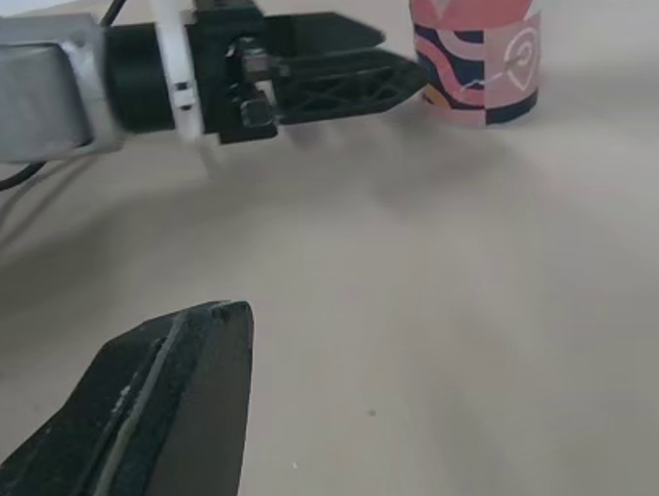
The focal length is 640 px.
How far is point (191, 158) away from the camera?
13.51 inches

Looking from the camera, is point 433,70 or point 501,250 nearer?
point 501,250

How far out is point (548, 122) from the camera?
1.017ft

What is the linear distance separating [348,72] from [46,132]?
0.13 meters

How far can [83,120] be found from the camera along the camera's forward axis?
29.1cm

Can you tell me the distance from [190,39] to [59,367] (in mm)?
142

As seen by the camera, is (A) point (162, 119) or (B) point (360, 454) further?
(A) point (162, 119)

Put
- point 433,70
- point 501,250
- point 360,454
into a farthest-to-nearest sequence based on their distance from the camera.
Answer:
1. point 433,70
2. point 501,250
3. point 360,454

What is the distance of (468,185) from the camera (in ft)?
0.93

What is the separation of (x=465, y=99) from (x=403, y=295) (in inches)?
5.29

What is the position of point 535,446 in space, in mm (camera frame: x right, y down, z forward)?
(59, 57, 175)

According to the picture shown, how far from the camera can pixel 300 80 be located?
0.919 feet

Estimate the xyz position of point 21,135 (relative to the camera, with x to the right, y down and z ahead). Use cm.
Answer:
(-12.9, -4.7, 28.4)

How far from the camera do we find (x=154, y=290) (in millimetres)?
267

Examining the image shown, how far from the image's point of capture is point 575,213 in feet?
0.83

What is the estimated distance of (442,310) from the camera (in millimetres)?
225

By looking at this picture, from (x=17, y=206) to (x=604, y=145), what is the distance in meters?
0.29

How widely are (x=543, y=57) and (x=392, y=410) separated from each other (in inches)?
10.12

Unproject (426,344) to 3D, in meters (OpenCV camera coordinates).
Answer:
(0.033, 0.033, 0.215)

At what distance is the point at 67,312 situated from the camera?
267mm

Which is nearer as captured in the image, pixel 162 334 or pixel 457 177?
pixel 162 334

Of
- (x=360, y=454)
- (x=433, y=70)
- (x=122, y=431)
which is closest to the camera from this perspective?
(x=122, y=431)
